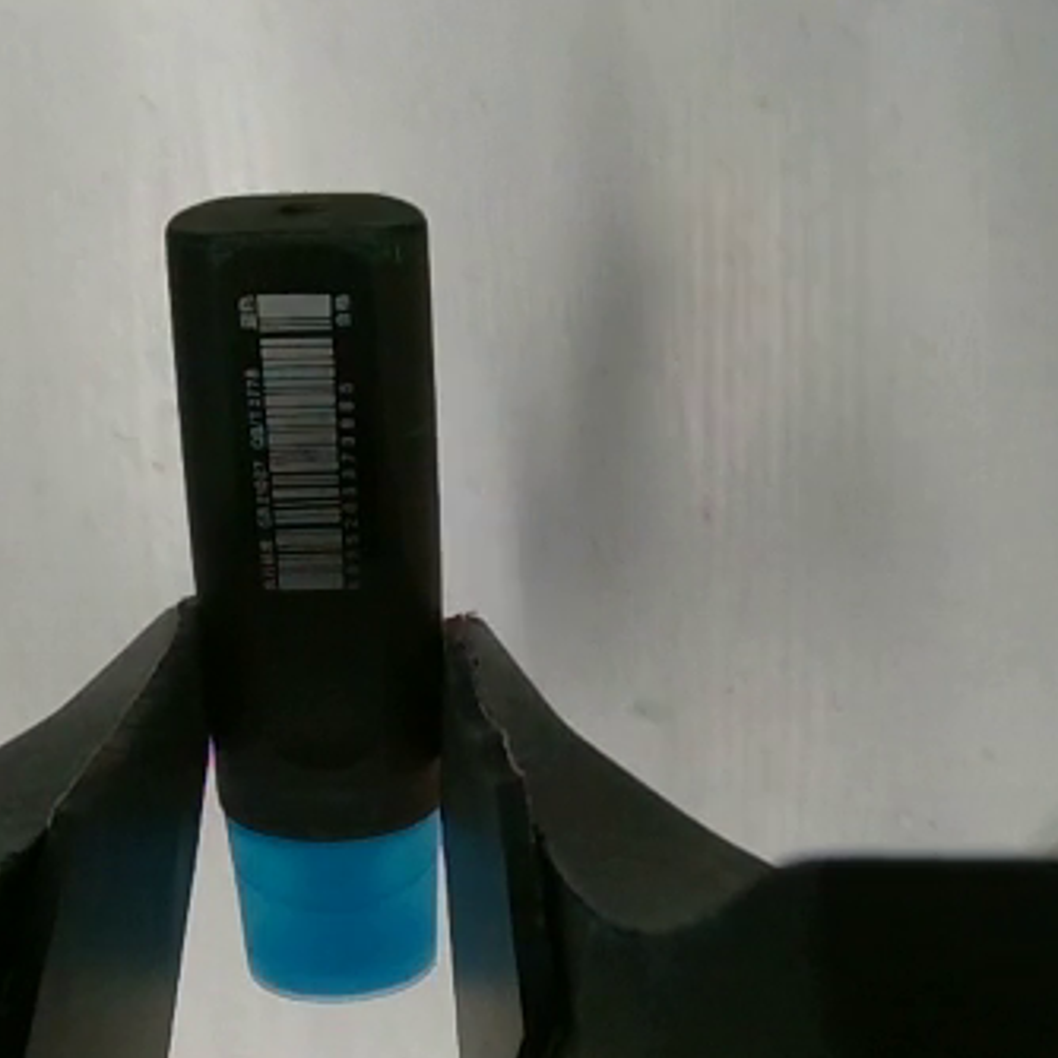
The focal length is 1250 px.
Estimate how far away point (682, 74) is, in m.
0.217
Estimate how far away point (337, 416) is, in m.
0.118
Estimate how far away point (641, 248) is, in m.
0.223
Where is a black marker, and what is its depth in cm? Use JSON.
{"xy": [299, 296], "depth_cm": 11.2}
